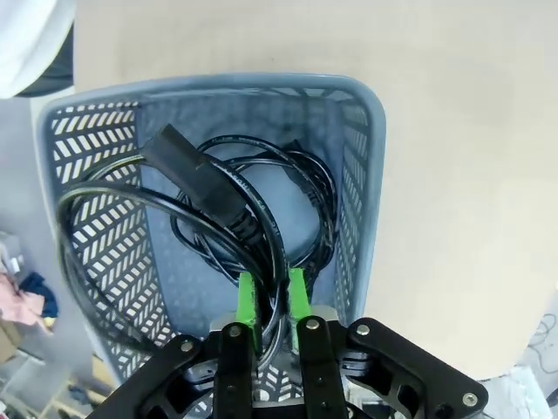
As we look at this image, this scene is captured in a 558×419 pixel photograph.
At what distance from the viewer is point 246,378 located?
83 millimetres

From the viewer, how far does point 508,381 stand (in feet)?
4.415

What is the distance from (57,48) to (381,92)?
35.6cm

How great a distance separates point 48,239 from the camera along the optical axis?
1.582 meters

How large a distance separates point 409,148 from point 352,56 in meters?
0.096

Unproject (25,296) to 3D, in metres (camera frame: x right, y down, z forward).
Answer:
(-1.759, 0.568, 1.631)

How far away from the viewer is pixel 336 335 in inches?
4.24

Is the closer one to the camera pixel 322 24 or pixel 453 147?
pixel 322 24

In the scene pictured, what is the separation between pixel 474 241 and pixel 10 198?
7.526 ft

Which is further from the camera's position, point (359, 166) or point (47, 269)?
point (47, 269)

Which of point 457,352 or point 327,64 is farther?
point 457,352

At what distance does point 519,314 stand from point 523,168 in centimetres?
19.9

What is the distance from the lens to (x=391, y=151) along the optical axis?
0.883 ft

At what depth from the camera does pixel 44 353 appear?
2.120m

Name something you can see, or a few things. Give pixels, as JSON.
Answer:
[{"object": "cable", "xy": [218, 196]}]

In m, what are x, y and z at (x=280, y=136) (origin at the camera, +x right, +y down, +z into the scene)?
(0.000, -0.068, 0.273)

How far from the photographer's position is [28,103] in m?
1.271

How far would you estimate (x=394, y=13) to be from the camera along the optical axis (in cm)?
22.1
